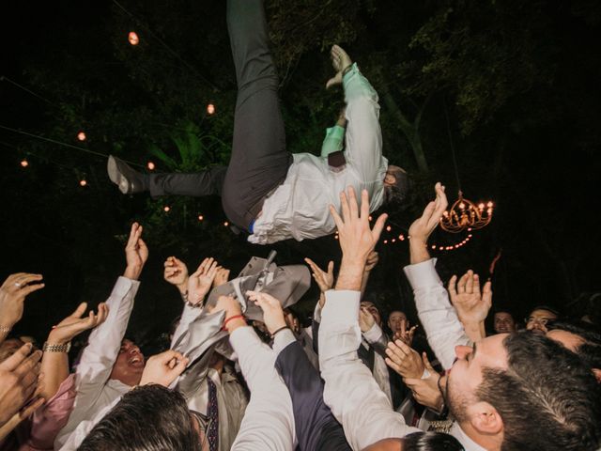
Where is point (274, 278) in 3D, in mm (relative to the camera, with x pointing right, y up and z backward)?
(-154, -317, -2330)

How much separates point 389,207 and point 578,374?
6.07ft

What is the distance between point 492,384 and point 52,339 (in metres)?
2.22

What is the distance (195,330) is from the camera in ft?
6.68

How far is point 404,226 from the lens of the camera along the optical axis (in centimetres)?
927

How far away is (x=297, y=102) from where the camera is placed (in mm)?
9047

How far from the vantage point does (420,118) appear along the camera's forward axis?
9.66m

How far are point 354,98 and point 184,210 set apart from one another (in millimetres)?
7567

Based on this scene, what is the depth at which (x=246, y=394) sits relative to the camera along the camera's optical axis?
286 centimetres

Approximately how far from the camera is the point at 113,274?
10680mm

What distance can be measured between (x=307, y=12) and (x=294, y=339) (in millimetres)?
4949

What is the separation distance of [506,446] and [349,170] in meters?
1.57

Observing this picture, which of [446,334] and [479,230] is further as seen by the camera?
[479,230]

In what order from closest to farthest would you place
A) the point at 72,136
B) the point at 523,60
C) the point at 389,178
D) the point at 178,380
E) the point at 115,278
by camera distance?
the point at 178,380
the point at 389,178
the point at 523,60
the point at 72,136
the point at 115,278

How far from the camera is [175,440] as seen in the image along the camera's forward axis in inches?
51.4

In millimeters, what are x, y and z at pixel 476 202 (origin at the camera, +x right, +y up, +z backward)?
(4417, 577, -9797)

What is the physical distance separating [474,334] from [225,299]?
1.51 metres

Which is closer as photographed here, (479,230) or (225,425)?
(225,425)

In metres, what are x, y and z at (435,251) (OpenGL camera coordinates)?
(3.38, -0.65, -9.79)

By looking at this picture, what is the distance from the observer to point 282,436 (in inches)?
59.7

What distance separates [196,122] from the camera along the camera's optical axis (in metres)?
9.09

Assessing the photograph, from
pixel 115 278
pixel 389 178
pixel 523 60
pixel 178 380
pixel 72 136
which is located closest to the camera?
pixel 178 380

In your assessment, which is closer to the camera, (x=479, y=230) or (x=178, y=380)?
(x=178, y=380)
